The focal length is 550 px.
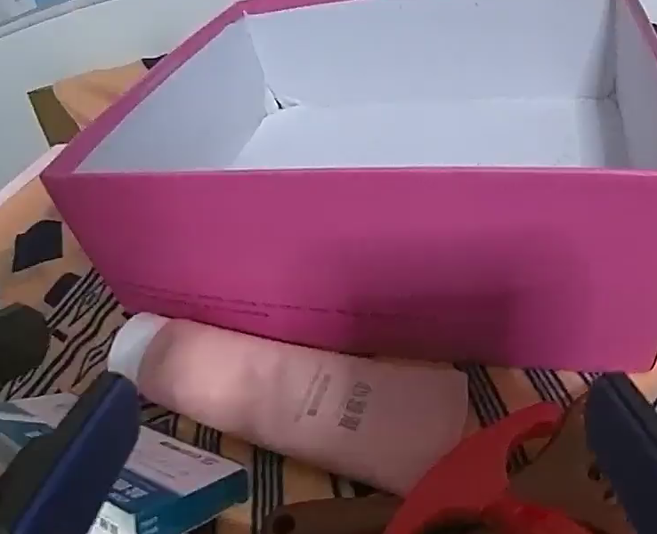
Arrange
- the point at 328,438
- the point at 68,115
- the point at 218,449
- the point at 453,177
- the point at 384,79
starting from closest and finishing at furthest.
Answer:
the point at 453,177 < the point at 328,438 < the point at 218,449 < the point at 384,79 < the point at 68,115

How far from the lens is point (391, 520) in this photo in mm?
164

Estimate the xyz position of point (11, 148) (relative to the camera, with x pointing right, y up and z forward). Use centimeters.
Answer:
(-52.6, 18.5, 77.9)

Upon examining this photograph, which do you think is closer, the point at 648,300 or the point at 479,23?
the point at 648,300

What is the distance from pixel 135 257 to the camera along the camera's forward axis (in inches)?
10.32

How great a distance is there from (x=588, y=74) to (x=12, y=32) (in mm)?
694

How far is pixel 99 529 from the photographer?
0.16m

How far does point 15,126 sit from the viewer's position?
733 millimetres

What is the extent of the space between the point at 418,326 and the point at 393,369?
2.1 cm

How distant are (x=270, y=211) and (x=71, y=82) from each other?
1.609ft

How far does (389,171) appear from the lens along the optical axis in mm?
172

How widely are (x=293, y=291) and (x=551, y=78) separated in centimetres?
25.8

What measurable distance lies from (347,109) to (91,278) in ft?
0.78

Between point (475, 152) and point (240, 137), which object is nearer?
point (475, 152)

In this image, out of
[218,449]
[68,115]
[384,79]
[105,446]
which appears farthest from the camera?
[68,115]

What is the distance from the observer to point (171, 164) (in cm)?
34.7

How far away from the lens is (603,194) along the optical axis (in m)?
0.15

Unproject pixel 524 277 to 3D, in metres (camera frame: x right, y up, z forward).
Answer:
(0.069, -0.004, 0.186)

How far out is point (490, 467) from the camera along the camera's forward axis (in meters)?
0.17

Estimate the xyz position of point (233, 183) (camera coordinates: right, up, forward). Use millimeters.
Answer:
(-35, 30, 199)

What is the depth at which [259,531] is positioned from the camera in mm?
198

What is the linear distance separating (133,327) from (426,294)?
0.15 metres
